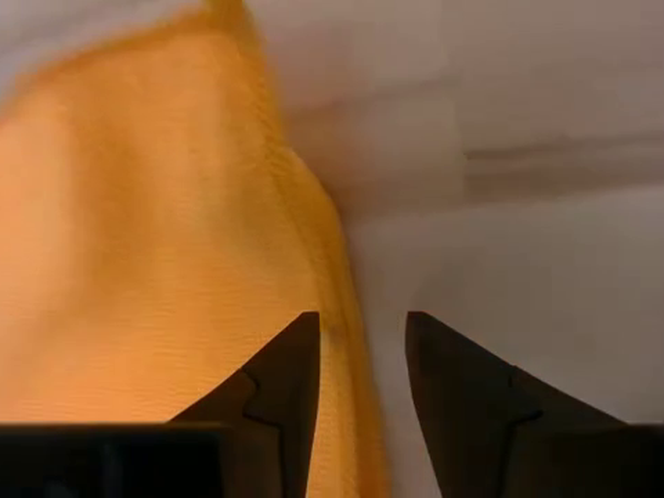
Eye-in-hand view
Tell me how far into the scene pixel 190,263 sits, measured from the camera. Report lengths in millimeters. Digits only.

127

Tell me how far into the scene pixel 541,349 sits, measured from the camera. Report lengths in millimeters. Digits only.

103

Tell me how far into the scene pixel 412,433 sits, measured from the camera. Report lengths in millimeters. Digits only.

120

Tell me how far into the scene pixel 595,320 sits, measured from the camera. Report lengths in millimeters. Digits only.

97

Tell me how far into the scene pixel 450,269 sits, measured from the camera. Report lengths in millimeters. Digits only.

106

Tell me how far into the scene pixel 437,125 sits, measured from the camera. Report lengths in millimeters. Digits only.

100

